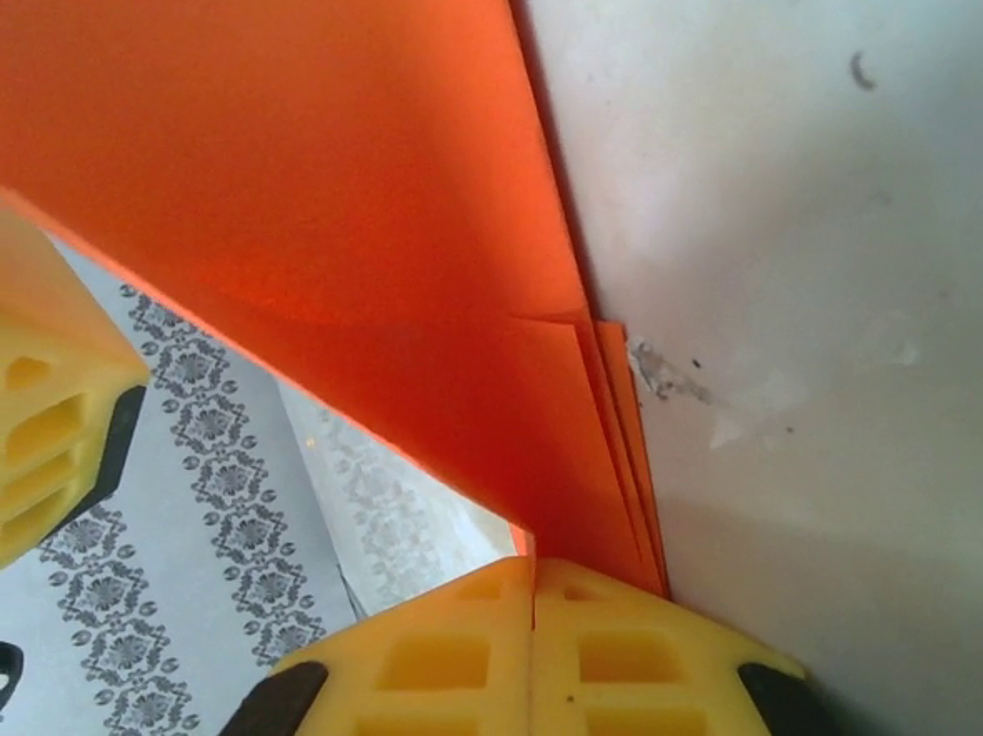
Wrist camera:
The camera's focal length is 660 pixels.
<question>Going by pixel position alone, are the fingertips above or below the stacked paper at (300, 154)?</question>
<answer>below</answer>
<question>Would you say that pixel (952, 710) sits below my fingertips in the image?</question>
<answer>yes</answer>
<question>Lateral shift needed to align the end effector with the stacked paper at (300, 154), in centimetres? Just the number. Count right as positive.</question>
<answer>-2.5</answer>
